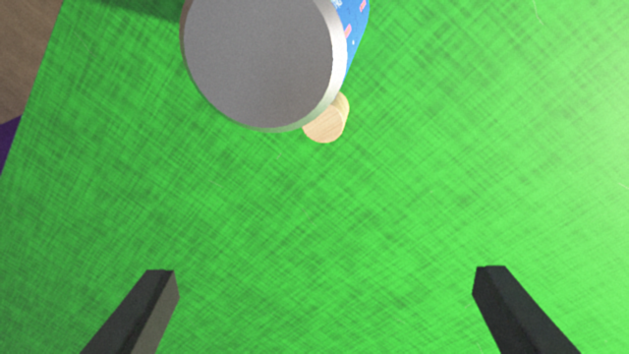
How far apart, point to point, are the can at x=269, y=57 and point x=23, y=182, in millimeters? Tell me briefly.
approx 357 mm
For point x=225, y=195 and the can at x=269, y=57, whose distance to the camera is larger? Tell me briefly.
Point x=225, y=195, I'd say.
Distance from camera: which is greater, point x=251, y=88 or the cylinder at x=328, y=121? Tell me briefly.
My answer is the cylinder at x=328, y=121.
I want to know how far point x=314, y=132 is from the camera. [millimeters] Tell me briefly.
It's 263 mm away.
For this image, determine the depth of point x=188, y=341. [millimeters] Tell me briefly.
It's 467 mm away.
